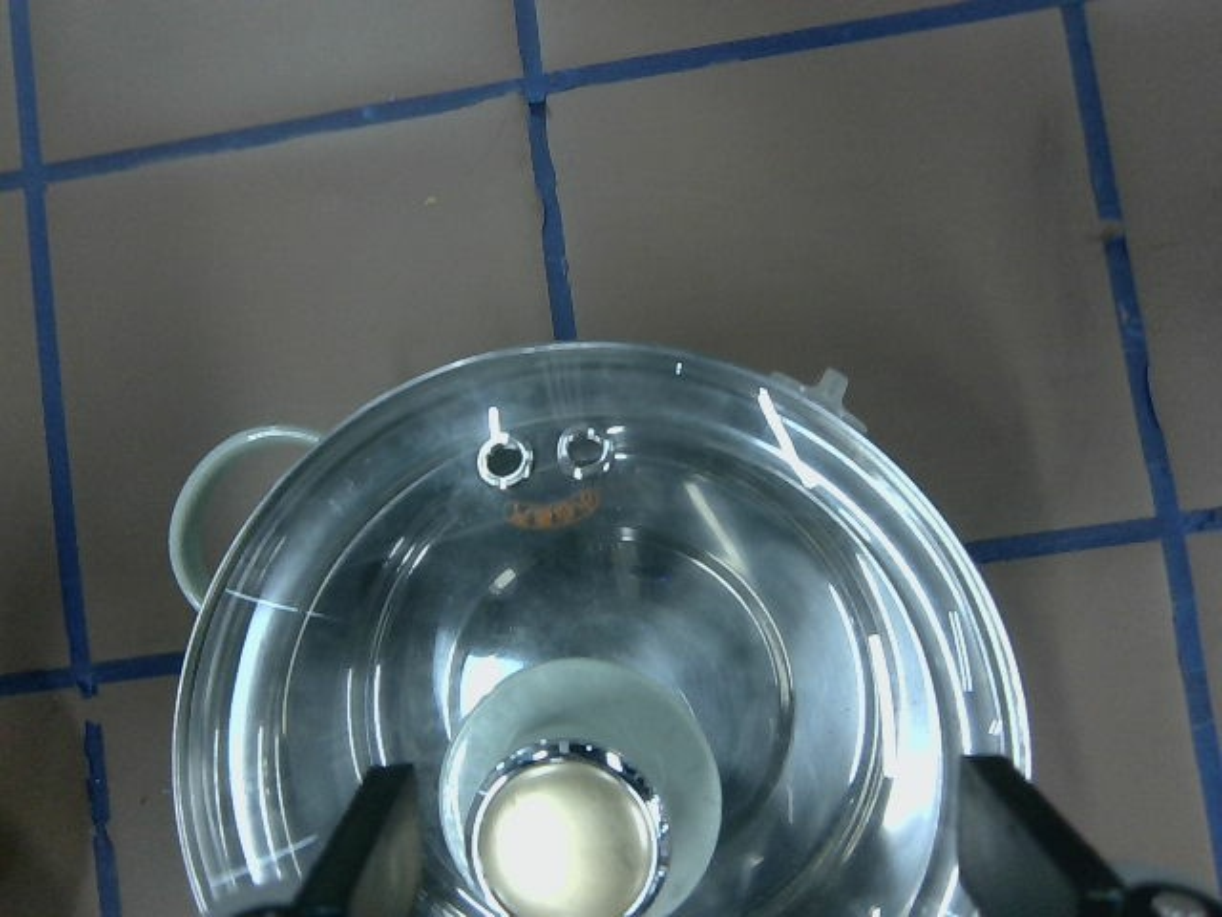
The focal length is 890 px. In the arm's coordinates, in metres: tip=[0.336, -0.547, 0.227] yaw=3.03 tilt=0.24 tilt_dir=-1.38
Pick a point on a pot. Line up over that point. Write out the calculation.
Pot: at (680, 654)
Going straight down, the gripper lands at: (682, 717)
Gap right in the image ≈ -0.001 m
Gap up in the image ≈ 0.003 m
Image right, in the arm's axes = (cos(yaw), sin(yaw)) = (cos(3.03), sin(3.03)) = (-0.994, 0.111)
Image up, in the arm's axes = (-sin(yaw), cos(yaw)) = (-0.111, -0.994)
Move = gap right × image right + gap up × image up = -0.001 × (-0.994, 0.111) + 0.003 × (-0.111, -0.994) = (0.001, -0.003) m
Goal = tip + move = (0.336, -0.547) + (0.001, -0.003) = (0.337, -0.550) m
Length of the move = √(0.001² + (-0.003)²) = 0.003 m
Already lined up (within 0.02 m)? 0.003 < 0.02, so yes
